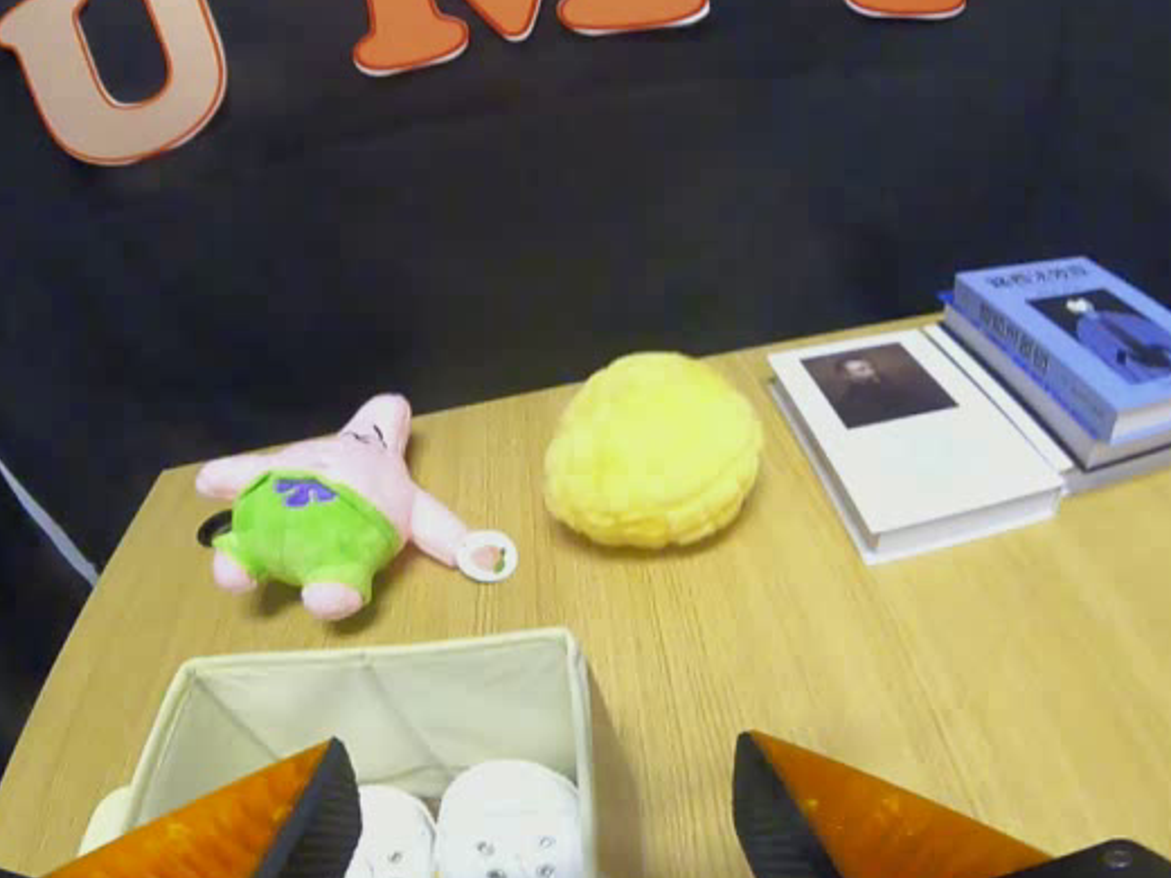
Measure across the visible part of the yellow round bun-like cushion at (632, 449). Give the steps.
Physical size ~ 14.7 cm
Edges: (548, 449), (760, 449)
Apparent size = 760 - 548 = 212 px
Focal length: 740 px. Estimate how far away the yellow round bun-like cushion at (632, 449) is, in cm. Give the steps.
Distance = focal length * physical size / apparent size = 740 * 14.7 / 212 = 51.3 cm
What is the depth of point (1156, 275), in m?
0.738
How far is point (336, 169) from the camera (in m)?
0.697
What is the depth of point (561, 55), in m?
0.632
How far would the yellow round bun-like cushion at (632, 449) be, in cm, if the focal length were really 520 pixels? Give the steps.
Distance = focal length * physical size / apparent size = 520 * 14.7 / 212 = 36.1 cm
